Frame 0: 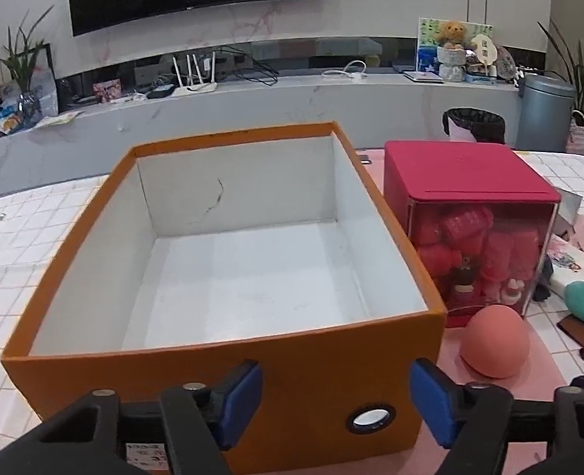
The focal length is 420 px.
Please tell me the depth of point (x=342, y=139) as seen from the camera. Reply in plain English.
Roughly 37.3 centimetres.
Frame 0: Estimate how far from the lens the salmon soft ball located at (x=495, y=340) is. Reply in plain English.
Depth: 25.3 centimetres.
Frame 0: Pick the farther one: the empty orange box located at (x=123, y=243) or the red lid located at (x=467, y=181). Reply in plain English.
That would be the empty orange box.
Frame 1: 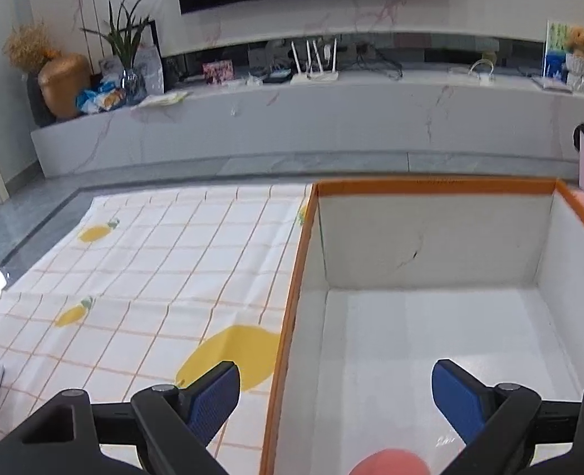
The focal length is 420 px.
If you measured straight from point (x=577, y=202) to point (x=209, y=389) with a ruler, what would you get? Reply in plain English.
29.8 centimetres or so.
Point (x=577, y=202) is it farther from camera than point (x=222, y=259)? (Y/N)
N
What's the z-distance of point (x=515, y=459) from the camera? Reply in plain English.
Looks like 6.4 centimetres.
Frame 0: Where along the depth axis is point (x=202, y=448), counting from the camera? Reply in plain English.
Somewhere near 7.2 centimetres.
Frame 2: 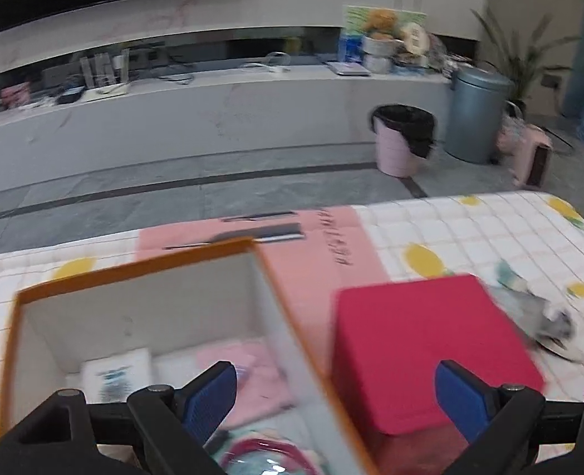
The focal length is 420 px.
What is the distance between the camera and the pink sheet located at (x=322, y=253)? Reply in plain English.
50.1 centimetres, roughly.
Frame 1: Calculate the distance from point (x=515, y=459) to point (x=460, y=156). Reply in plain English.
Somewhere around 173.8 centimetres.
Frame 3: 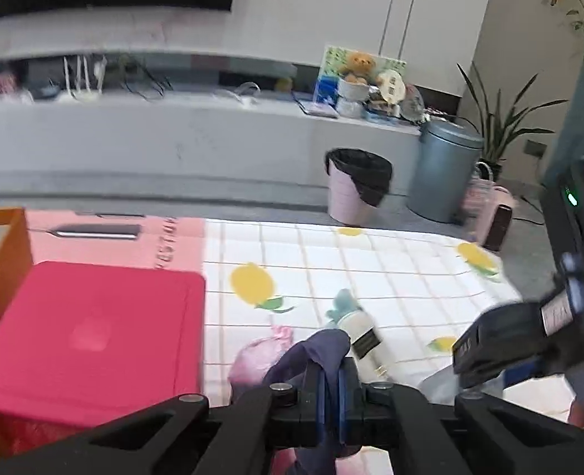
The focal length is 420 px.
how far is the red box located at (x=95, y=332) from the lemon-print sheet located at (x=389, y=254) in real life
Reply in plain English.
approx 41.4 centimetres
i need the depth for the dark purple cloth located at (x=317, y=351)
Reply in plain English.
The dark purple cloth located at (x=317, y=351) sits about 12.9 centimetres away.
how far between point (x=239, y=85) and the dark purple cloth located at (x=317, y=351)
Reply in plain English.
Approximately 186.9 centimetres.
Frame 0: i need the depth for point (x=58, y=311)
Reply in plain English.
The depth is 22.7 centimetres.
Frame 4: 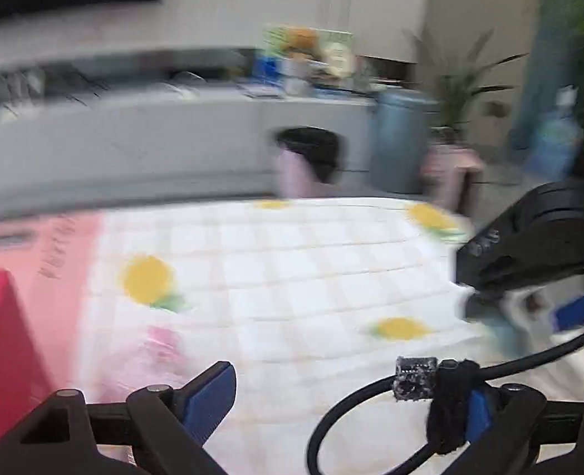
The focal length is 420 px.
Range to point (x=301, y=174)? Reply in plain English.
140.3 centimetres, roughly.
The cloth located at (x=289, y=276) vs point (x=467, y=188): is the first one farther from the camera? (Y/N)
N
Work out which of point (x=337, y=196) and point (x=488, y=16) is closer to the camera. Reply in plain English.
It's point (x=337, y=196).
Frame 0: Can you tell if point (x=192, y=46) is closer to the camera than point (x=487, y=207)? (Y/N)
N
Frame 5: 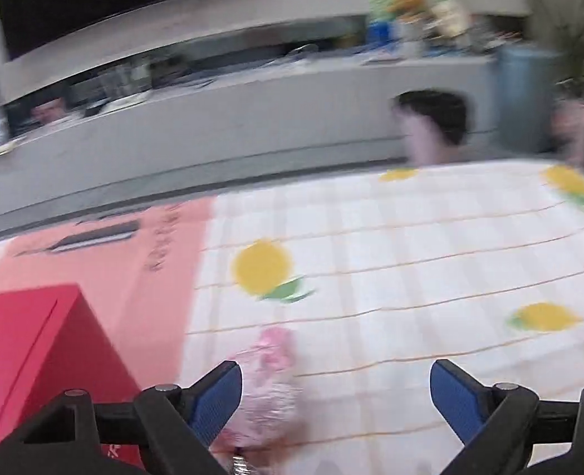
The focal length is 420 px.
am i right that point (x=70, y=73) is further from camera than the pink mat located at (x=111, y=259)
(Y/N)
Y
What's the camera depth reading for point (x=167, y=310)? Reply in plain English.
The depth is 32.8 centimetres.
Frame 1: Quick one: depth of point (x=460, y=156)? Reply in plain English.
It's about 162.6 centimetres away.
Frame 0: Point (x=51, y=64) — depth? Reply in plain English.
It's roughly 178.7 centimetres from the lens.
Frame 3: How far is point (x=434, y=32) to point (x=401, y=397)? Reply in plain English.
207.0 centimetres or so.
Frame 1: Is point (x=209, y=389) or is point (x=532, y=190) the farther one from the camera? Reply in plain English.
Point (x=532, y=190) lies farther out.
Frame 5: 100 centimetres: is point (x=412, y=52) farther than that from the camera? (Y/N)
Y
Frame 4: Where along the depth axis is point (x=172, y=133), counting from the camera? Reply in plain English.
It's 155.2 centimetres away.
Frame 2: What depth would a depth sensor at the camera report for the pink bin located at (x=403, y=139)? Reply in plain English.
Its depth is about 143.6 centimetres.
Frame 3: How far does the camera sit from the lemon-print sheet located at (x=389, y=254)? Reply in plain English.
That's 53.4 centimetres.
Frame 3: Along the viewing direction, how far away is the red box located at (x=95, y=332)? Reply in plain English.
Estimated at 18.9 centimetres.
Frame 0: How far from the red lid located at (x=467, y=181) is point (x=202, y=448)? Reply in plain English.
Around 26.6 centimetres, point to point.
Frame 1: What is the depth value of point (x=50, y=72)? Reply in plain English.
I'd estimate 181.4 centimetres.
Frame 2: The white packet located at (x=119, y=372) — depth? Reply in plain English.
It's 33.5 centimetres away.
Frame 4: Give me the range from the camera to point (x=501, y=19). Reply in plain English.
Point (x=501, y=19) sits about 185.1 centimetres away.
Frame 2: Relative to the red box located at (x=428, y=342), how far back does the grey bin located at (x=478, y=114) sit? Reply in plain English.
Around 134.8 centimetres, I think.
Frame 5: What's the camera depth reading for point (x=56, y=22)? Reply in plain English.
The depth is 143.0 centimetres.
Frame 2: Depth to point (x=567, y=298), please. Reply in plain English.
Its depth is about 43.8 centimetres.
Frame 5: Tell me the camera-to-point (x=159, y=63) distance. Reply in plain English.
I'd say 167.2 centimetres.
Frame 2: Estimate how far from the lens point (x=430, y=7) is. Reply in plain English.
Looks like 173.3 centimetres.
